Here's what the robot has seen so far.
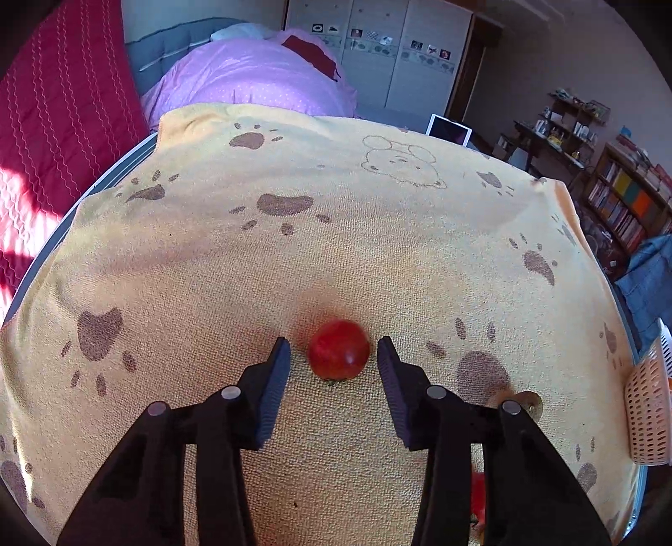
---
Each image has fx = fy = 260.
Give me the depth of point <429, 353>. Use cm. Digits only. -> 13.6
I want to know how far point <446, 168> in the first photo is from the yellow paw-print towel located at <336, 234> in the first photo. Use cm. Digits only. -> 21.7
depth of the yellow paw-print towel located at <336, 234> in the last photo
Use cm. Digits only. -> 16.7
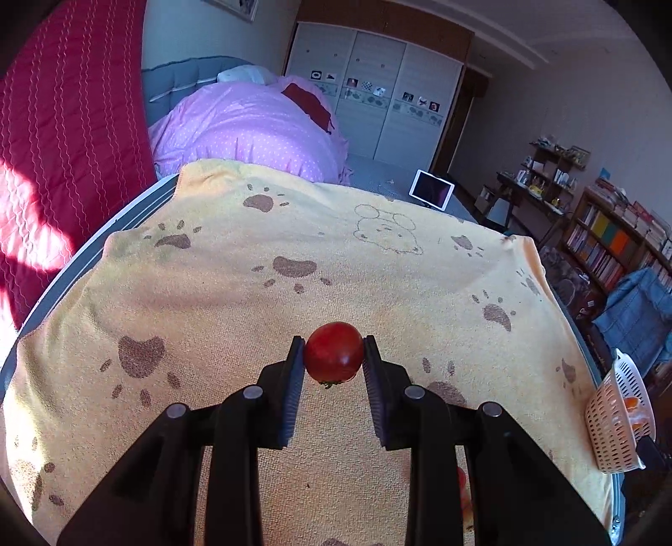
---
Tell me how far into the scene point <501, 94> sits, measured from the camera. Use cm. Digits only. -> 293.0
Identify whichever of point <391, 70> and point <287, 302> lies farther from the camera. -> point <391, 70>
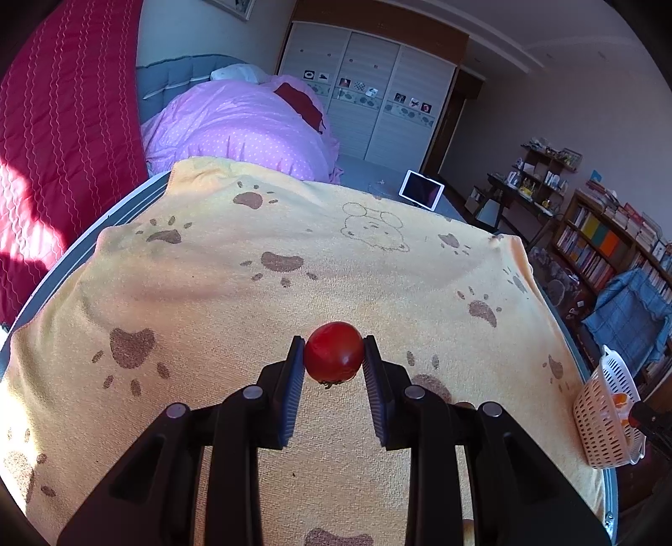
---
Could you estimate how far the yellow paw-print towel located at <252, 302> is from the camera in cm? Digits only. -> 20.4
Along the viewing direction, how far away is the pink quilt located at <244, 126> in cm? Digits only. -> 79.9
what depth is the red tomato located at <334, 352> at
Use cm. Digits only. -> 11.1
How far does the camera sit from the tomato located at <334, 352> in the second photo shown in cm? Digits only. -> 11.0
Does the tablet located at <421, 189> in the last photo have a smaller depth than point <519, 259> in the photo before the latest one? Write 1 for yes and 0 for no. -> 0
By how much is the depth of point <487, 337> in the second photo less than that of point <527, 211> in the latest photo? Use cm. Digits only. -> 206.3
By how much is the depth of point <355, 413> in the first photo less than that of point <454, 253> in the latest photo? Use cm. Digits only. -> 26.5
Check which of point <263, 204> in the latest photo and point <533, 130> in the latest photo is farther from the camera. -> point <533, 130> in the latest photo
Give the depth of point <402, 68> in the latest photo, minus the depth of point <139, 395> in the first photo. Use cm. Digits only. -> 247.2
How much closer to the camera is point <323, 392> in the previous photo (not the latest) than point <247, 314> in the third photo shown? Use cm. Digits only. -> 2.9
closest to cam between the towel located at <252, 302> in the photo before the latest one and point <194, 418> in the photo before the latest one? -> point <194, 418> in the photo before the latest one
